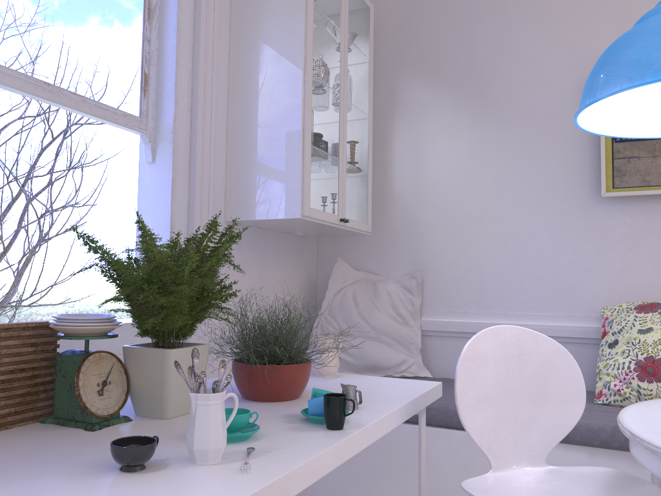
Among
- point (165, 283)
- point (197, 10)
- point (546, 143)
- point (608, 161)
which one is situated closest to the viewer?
point (165, 283)

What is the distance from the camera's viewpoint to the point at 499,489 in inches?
58.4

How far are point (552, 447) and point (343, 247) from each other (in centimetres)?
189

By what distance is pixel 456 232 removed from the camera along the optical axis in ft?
10.1

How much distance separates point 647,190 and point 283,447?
7.38 ft

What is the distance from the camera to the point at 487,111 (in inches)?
120

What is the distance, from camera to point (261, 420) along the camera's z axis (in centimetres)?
140

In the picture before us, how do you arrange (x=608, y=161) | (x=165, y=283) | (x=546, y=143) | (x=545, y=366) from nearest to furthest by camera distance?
1. (x=165, y=283)
2. (x=545, y=366)
3. (x=608, y=161)
4. (x=546, y=143)

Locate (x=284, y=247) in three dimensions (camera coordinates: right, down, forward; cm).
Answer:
(-25, -1, 306)

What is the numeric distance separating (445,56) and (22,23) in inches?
83.7

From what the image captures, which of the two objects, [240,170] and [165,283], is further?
[240,170]

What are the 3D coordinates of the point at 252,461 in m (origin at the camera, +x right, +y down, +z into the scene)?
(-0.15, 0.40, 1.08)

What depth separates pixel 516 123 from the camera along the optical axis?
2982mm

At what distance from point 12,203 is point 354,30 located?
2.21m

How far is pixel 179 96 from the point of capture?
7.76 feet

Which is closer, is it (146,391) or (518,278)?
(146,391)

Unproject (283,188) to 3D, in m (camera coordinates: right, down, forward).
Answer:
(-0.20, -0.26, 2.46)

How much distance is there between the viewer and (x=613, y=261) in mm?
2748

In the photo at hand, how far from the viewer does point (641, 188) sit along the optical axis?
2.66 metres

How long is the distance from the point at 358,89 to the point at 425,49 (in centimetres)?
53

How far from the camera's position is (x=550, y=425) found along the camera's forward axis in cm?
166

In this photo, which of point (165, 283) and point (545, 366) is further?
point (545, 366)

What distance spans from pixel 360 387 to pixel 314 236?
4.87 ft
